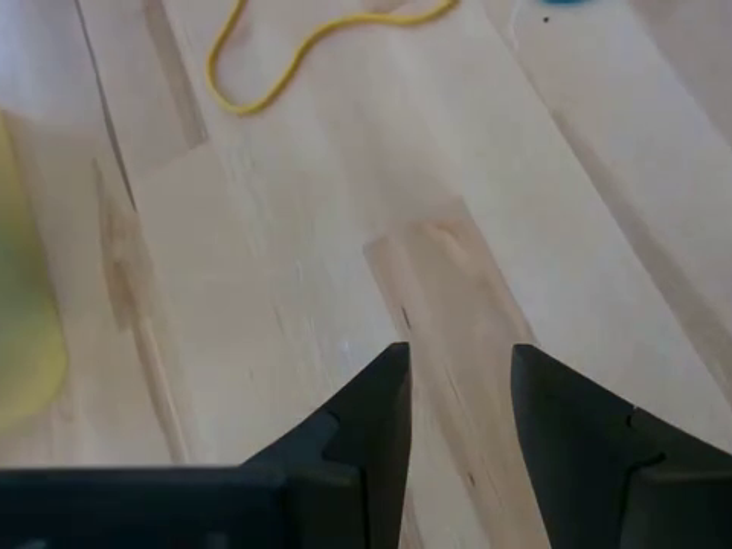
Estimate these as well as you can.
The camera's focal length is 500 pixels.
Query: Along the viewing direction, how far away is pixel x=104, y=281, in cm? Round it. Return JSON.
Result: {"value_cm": 23}
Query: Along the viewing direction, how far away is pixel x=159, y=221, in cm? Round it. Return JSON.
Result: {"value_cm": 23}
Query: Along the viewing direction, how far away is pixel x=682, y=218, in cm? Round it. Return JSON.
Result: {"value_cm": 16}
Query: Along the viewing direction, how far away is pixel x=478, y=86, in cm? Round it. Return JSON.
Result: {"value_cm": 19}
